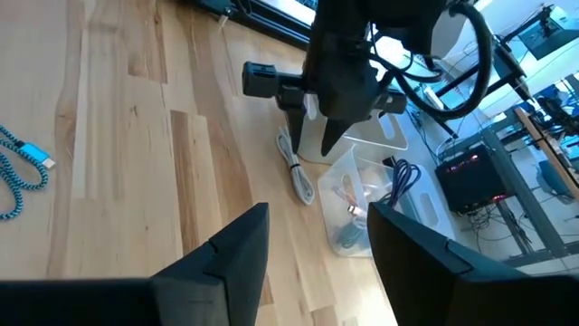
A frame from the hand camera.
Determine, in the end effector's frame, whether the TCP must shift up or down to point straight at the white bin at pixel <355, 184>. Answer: down
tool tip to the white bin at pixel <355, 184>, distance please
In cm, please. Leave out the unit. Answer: 27.0
